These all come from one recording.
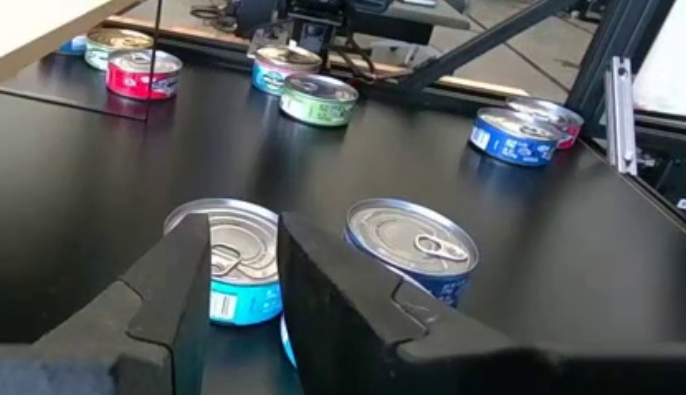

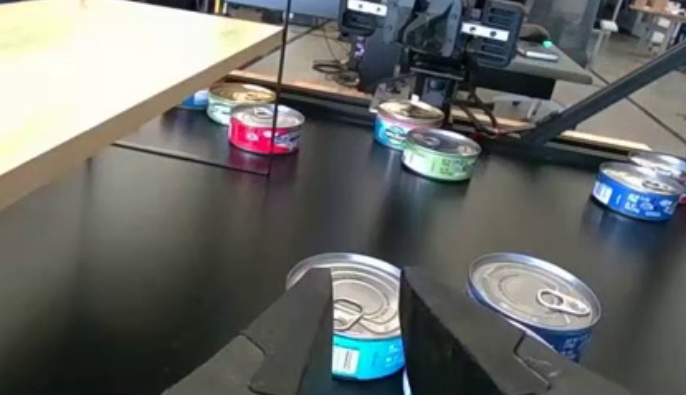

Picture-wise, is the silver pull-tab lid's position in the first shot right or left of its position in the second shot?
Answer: left
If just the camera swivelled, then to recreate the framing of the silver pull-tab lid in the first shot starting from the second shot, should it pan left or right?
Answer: right
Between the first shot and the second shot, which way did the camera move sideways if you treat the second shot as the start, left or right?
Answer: right
